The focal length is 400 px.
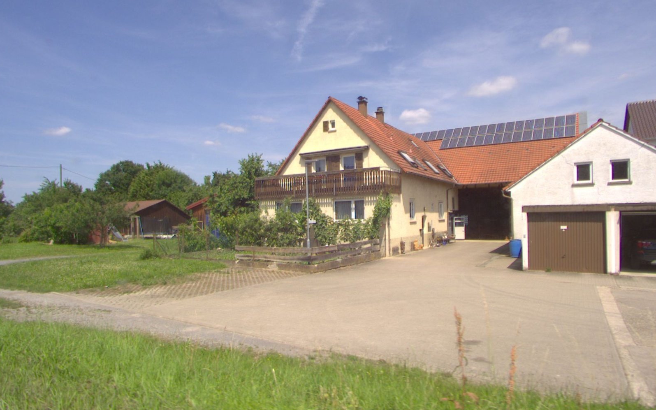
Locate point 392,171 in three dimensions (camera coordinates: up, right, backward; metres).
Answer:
(1.86, 3.78, -23.57)

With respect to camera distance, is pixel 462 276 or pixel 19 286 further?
pixel 462 276

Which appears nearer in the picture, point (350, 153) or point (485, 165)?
point (350, 153)

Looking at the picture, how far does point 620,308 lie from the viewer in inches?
387

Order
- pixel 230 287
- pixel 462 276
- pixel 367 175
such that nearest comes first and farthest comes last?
1. pixel 230 287
2. pixel 462 276
3. pixel 367 175

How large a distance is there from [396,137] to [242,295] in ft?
74.2

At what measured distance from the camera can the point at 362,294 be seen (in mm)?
10894

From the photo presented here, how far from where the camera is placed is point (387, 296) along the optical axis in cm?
1069

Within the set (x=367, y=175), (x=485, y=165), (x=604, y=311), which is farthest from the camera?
(x=485, y=165)

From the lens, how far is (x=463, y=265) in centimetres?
1913

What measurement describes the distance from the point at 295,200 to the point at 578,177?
1524cm

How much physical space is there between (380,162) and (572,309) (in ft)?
51.0

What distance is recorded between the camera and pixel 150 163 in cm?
6764

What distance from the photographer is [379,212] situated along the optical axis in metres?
20.7

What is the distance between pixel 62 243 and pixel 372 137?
27.6m

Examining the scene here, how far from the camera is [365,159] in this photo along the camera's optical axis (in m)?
24.5

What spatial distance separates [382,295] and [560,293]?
5227 mm

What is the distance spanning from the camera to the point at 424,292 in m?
11.4

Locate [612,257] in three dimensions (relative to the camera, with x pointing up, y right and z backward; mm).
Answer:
(-1824, 10308, -14606)

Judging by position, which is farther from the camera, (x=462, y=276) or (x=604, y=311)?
(x=462, y=276)

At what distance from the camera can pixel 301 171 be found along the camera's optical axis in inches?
1062

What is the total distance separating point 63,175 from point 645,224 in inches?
3104

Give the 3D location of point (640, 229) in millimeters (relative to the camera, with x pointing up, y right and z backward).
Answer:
(-939, 12248, -15840)
